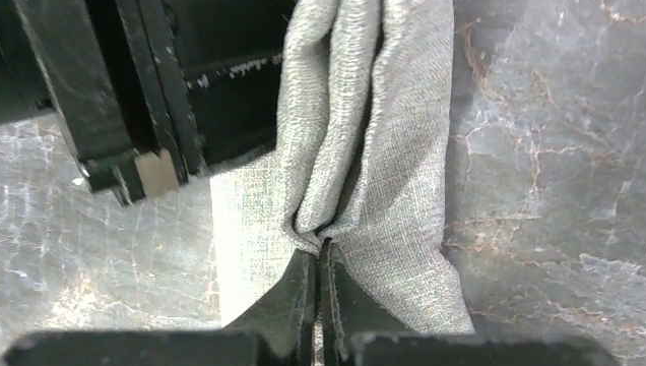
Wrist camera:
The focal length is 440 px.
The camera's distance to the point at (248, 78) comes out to 12.5 cm.
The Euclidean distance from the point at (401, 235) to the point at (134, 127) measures 9.2 cm.
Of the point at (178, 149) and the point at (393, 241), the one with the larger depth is the point at (393, 241).
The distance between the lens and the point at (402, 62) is 13.9 cm.
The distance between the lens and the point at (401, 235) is 15.1 cm.
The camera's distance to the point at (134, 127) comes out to 10.0 cm.
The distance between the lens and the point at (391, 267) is 15.1 cm.
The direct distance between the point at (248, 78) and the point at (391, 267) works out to 7.8 cm.
